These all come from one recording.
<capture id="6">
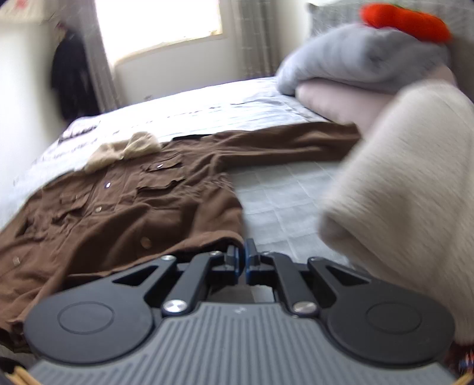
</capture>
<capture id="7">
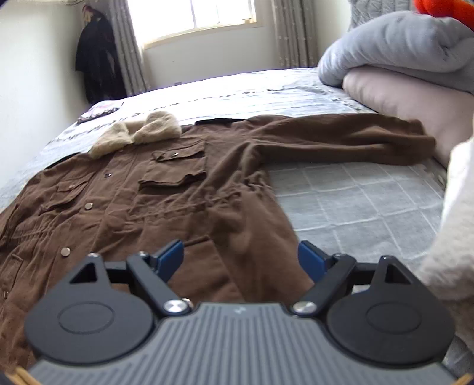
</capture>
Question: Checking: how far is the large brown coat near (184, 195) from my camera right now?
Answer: 30 cm.

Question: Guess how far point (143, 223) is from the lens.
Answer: 26 cm.

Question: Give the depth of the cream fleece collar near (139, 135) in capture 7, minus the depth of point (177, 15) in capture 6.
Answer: -142 cm.

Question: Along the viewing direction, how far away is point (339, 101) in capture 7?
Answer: 62 cm.

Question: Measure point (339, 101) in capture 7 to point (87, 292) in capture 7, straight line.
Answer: 76 cm.

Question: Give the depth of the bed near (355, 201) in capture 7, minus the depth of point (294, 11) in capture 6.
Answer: -129 cm.

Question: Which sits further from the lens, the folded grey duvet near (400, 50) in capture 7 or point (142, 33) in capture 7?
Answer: Point (142, 33) in capture 7.

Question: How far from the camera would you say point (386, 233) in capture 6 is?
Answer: 15 cm.

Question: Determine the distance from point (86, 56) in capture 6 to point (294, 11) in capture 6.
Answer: 226 cm.

